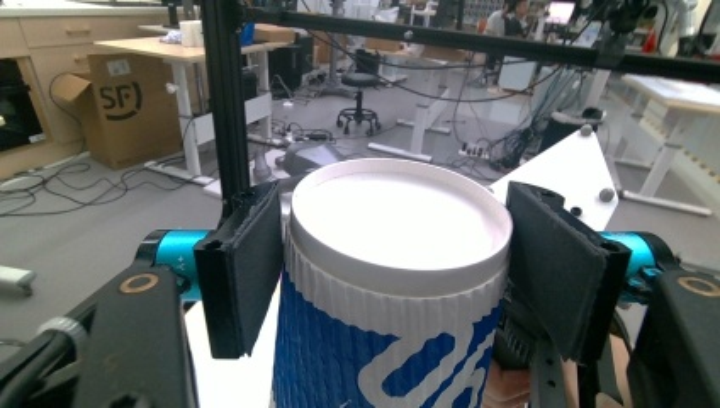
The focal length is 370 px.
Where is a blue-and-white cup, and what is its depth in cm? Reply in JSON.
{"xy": [394, 281], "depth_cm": 7.7}
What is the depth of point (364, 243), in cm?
8.5
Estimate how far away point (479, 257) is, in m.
0.083
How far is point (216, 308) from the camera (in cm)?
7.3
